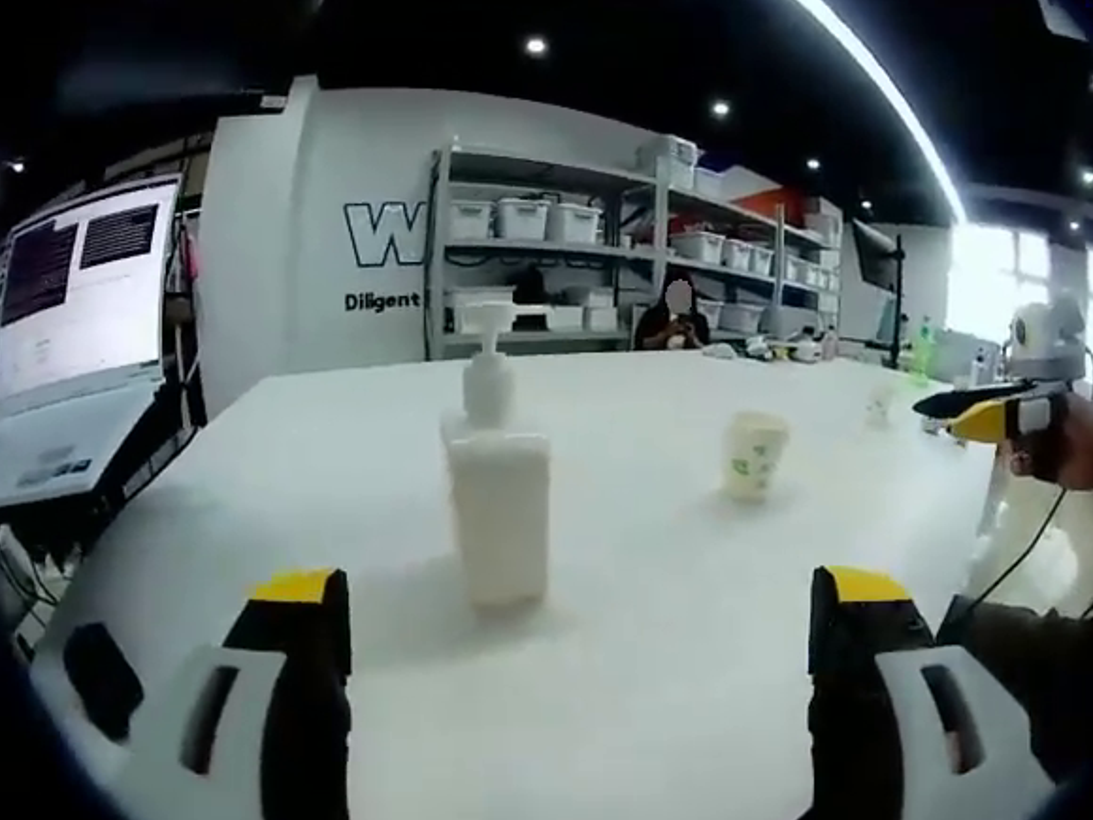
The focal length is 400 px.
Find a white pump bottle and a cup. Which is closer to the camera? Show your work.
White pump bottle: at (500, 464), depth ≈ 21.0 cm
Cup: at (758, 436), depth ≈ 36.3 cm
Depths: 21.0 < 36.3
Answer: white pump bottle
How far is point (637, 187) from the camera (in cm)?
290.2
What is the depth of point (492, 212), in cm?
233.9
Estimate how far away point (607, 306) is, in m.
3.21
